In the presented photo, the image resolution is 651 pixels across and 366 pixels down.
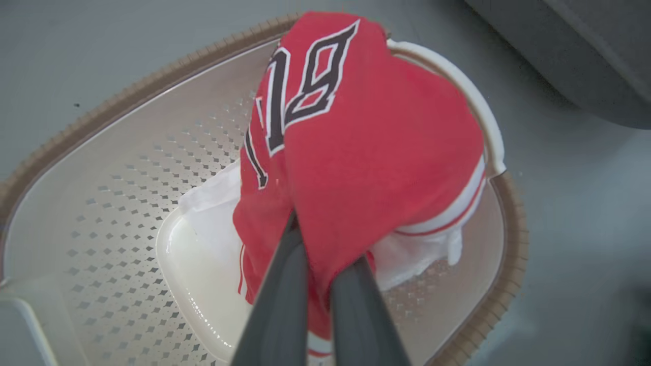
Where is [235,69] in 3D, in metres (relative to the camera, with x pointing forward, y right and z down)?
(0.189, -0.070, -0.082)

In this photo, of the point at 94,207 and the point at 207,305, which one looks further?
the point at 207,305

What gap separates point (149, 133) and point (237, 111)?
71mm

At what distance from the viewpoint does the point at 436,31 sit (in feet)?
1.261

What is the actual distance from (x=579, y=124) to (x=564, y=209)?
13.4 centimetres

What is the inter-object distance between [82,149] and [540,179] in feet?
1.606

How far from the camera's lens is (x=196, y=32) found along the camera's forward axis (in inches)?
14.43

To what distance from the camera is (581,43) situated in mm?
230

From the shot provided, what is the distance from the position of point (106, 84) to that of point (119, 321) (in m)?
0.328

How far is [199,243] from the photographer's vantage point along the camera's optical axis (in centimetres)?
28.8

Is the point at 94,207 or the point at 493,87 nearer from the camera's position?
the point at 94,207

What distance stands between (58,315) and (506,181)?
0.978 ft

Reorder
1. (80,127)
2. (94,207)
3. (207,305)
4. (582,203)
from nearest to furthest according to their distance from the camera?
(80,127)
(94,207)
(207,305)
(582,203)

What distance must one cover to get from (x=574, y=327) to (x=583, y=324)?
0.014m

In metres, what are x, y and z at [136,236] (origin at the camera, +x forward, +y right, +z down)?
(0.244, -0.191, 0.060)

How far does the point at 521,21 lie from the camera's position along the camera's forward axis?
0.879ft

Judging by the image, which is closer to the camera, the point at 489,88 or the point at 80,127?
the point at 80,127

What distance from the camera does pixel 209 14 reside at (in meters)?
0.376

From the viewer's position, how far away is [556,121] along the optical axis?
348mm

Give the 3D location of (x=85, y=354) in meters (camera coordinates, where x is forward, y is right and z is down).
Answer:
(0.154, -0.161, 0.119)

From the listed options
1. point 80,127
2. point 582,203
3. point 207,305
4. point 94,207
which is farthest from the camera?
point 582,203

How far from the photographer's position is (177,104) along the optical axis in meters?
0.186

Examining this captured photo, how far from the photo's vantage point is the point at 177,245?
28.5cm
